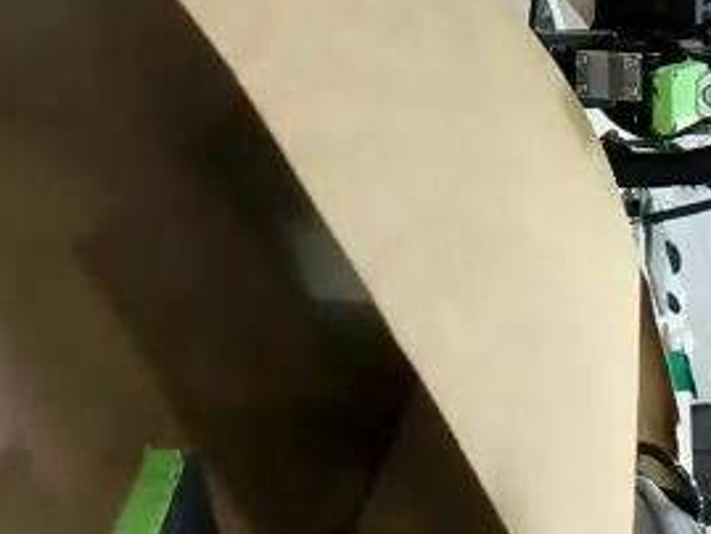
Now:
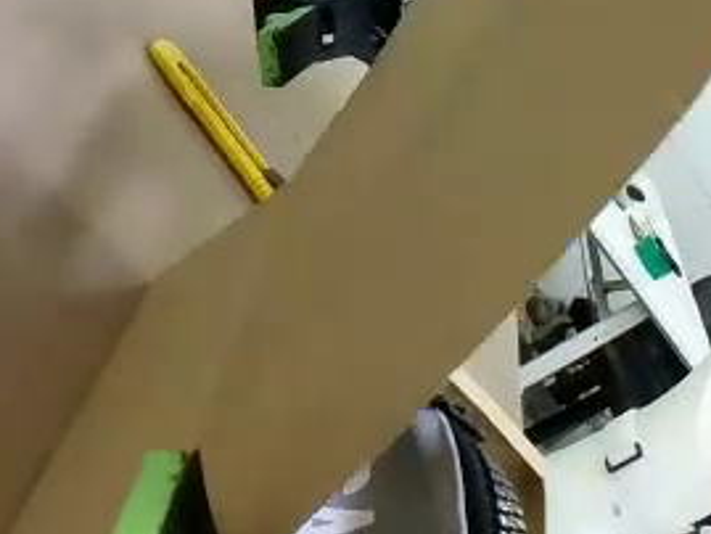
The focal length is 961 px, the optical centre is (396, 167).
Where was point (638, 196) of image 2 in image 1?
[675, 307]
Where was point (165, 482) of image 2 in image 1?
on the gripper
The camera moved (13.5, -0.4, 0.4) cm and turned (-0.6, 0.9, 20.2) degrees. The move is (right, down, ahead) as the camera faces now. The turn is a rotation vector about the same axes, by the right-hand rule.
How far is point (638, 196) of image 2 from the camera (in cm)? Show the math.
Same point in image 1: (675, 307)
Lens distortion: too large to triangulate
Estimated depth ≈ 236.1 cm
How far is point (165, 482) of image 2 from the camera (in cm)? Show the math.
Same point in image 1: it moves with the camera, so can't triangulate
Estimated depth ≈ 13.0 cm
